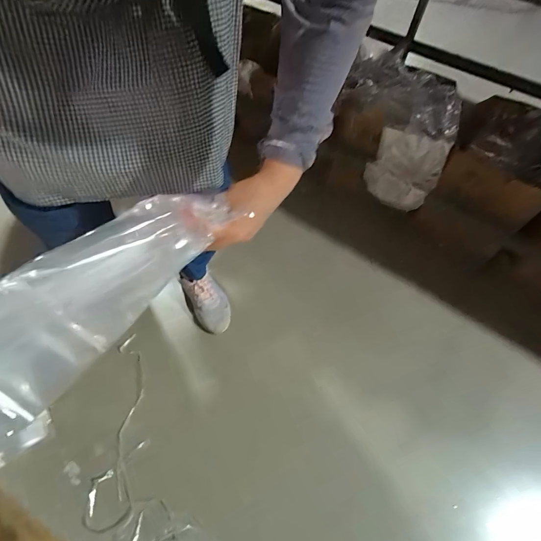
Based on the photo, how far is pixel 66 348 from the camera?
40.3 centimetres

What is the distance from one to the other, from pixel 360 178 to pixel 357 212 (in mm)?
115

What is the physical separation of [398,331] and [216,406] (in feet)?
2.06

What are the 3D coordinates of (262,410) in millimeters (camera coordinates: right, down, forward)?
(-20, 375, 869)

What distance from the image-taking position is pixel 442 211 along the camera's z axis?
42.79 inches

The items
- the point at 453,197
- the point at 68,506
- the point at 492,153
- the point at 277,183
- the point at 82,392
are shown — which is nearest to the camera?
the point at 277,183

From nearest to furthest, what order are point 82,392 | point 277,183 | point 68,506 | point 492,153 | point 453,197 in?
point 277,183 < point 68,506 < point 82,392 < point 453,197 < point 492,153

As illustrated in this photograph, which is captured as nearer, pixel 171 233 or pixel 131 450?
pixel 171 233

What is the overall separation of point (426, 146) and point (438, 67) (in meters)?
1.14

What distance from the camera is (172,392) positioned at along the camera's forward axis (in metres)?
0.84

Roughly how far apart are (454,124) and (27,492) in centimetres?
144.6

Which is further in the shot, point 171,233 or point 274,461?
point 274,461

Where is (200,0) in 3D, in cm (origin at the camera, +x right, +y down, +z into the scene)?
(-9.6, -36.7, 44.1)

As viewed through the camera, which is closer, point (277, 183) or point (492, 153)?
point (277, 183)

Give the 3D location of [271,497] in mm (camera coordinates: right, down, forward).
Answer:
(2, 534, 761)

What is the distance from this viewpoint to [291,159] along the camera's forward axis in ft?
1.27

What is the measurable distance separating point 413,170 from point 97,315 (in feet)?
3.22

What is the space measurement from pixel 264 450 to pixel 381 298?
2.021 feet

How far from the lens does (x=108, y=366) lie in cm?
82.3

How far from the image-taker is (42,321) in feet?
1.27

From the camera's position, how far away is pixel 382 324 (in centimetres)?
113.9

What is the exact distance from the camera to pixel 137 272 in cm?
42.1

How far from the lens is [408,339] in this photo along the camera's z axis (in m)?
1.03
